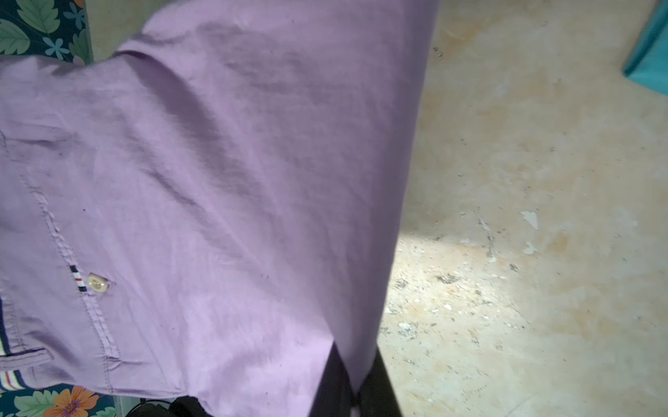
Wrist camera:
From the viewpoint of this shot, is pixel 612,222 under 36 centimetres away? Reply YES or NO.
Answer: YES.
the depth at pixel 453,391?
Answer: 32.0 centimetres.
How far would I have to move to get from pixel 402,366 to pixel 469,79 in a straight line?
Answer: 31.5 centimetres.
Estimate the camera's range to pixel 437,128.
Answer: 26.8 centimetres.
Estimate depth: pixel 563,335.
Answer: 26.3 centimetres.
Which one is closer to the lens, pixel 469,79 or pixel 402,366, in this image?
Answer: Pixel 469,79.
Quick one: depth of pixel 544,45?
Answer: 22.3 centimetres.
